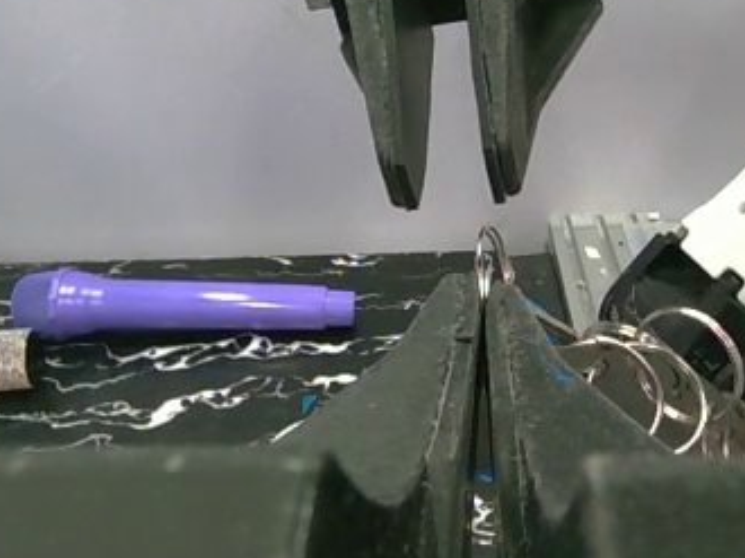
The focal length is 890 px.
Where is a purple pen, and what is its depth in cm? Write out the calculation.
Position in the image: (62, 306)
Opposite edges: (12, 303), (353, 303)
Size in the image = 353 - 12 = 341 px
Actual size ~ 22.9 cm
Depth = focal length * actual size / size in the image = 890 * 22.9 / 341 = 59.8 cm
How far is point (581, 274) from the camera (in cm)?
70.9
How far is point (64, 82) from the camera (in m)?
0.656
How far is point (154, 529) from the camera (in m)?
0.032
